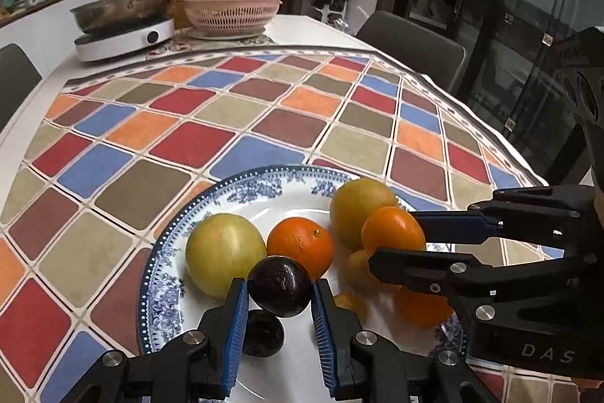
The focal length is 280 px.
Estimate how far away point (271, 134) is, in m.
0.28
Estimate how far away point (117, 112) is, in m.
0.30
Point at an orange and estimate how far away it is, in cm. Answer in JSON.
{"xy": [392, 228], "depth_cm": 13.7}
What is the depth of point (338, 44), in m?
0.59
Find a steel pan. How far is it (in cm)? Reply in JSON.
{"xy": [121, 11], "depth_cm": 36.9}
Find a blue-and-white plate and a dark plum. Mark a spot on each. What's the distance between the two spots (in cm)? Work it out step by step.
Blue-and-white plate: pixel (166, 297), depth ≈ 14.9 cm
Dark plum: pixel (280, 292), depth ≈ 10.7 cm
Offset in the image plane ≈ 6.9 cm
Depth offset = 14.9 − 10.7 = 4.2 cm
Total distance = √(offset in the image plane² + depth offset²) = √(6.9² + 4.2²) = 8.1 cm
